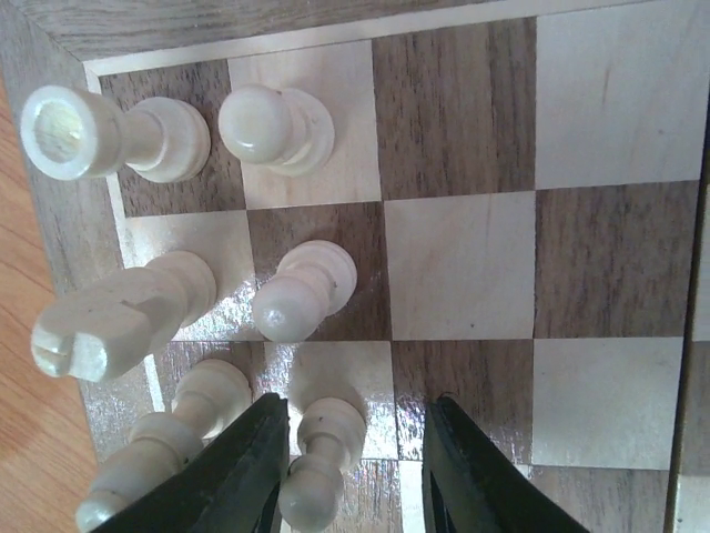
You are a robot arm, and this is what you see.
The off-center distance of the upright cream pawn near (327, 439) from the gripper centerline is 0.007 m left.
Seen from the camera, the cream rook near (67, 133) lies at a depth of 0.066 m.
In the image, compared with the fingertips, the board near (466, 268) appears higher.
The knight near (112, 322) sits 0.054 m from the gripper's fingertips.
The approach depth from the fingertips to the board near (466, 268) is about 0.009 m.
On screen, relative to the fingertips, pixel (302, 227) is higher.
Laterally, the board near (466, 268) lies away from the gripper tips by 0.021 m right.
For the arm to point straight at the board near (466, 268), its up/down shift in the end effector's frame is 0.033 m up.
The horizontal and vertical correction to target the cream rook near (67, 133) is 0.045 m left and 0.061 m up.
